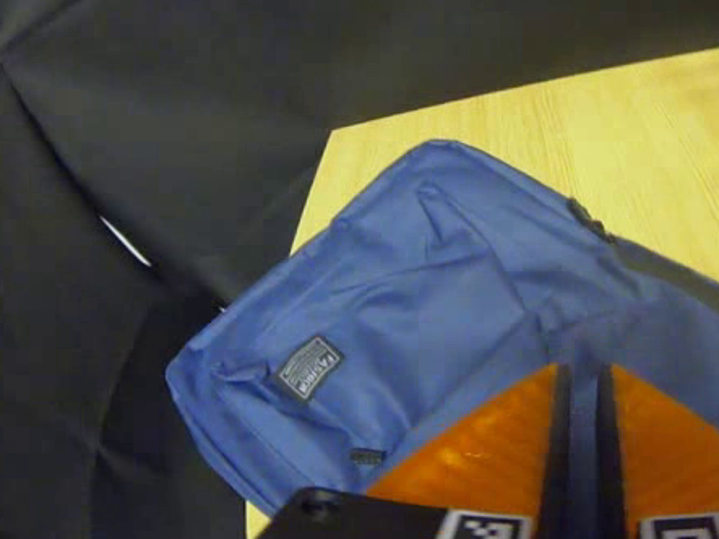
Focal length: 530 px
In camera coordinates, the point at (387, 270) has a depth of 35.2 centimetres.
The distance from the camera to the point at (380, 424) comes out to 29.1 centimetres.
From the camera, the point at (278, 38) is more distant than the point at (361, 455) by 28.7 centimetres.
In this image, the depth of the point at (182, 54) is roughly 57.0 centimetres.
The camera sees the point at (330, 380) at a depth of 31.8 centimetres.
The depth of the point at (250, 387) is 33.0 centimetres.
